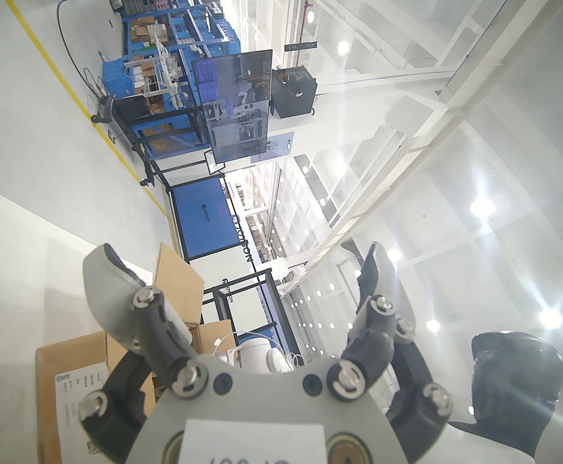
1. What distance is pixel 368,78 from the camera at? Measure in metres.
2.76 m
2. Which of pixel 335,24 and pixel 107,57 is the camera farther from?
Pixel 335,24
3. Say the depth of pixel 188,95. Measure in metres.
2.58 m
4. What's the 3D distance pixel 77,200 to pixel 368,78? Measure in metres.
3.57 m
